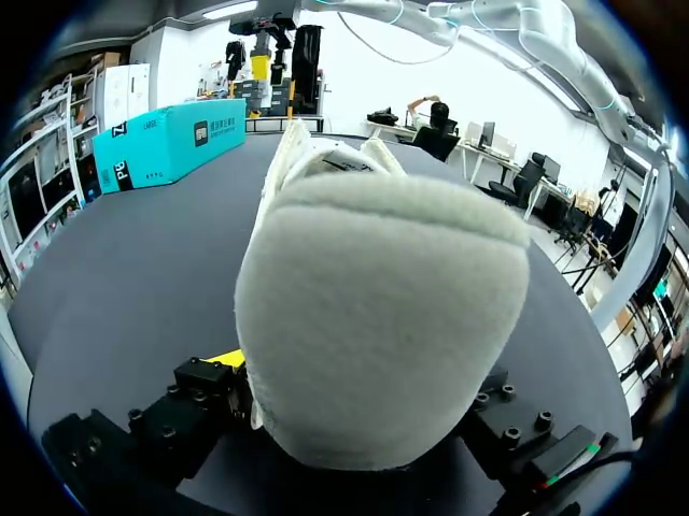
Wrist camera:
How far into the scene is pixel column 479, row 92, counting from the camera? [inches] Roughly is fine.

84 inches

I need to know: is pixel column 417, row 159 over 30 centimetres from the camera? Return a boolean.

true

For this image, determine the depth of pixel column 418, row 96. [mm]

2296 millimetres

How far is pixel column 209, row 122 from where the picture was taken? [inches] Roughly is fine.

15 inches

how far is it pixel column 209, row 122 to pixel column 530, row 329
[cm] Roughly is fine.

67 centimetres

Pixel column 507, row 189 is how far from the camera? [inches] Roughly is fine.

89 inches

